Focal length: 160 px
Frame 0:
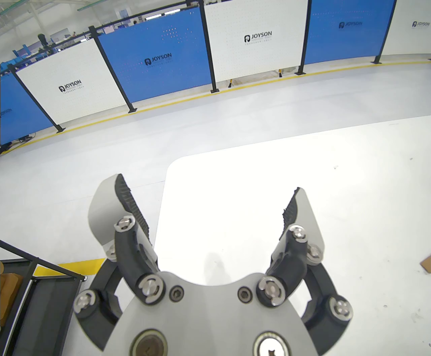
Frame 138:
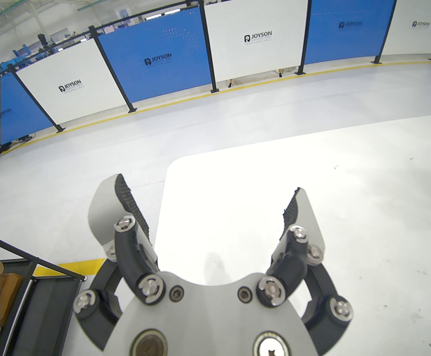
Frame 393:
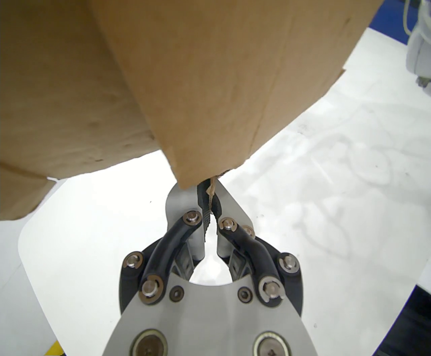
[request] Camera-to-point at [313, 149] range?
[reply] 0.29 meters.
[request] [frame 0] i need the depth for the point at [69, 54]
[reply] 1.98 meters.
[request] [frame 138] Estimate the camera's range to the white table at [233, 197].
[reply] 0.33 meters.
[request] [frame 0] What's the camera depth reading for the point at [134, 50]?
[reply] 2.10 meters.
